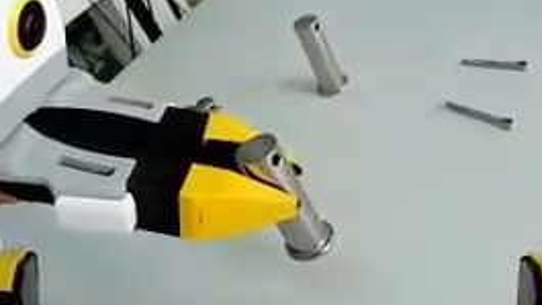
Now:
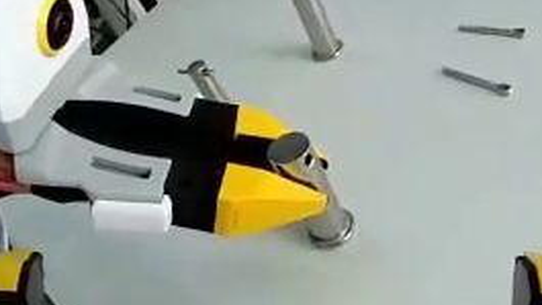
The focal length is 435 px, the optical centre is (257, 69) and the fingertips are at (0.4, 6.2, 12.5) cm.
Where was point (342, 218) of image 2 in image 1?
[321, 228]
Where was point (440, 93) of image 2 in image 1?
[443, 127]
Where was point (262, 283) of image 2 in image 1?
[248, 298]
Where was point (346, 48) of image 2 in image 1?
[351, 82]
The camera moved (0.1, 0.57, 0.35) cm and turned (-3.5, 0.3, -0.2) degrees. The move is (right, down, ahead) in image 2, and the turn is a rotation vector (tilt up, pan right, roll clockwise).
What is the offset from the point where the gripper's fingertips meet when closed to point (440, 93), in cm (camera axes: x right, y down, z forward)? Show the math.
Match in image 1: (443, 127)
Lens distortion: too large to triangulate
Estimated depth ≈ 25.7 cm
Right of the camera ≈ 11.5 cm
Down from the camera ≈ 1.6 cm
From the fingertips = (right, down, depth) − fingertips = (11.5, 1.6, 25.7) − (0.4, 6.2, 12.5) = (11.1, -4.6, 13.2) cm
Would the fingertips close on that exact spot? no
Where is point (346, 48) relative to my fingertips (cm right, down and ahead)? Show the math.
Match in image 1: (351, 82)
Lens distortion: small
With the camera's turn undone = (351, 82) rotated by (3.5, -0.3, 0.2) degrees = (349, 56)
Shift in y = 56 − 48 = 8 px, too small to triangulate
Estimated depth ≈ 34.3 cm
Right of the camera = (x − centre x) × depth / focal length = (346 − 257) × 34.3 / 435 = 7.0 cm
Down from the camera = (y − centre y) × depth / focal length = (48 − 69) × 34.3 / 435 = -1.7 cm
From the fingertips = (right, down, depth) − fingertips = (7.0, -1.7, 34.3) − (0.4, 6.2, 12.5) = (6.6, -7.9, 21.8) cm
Would the fingertips close on that exact spot? no
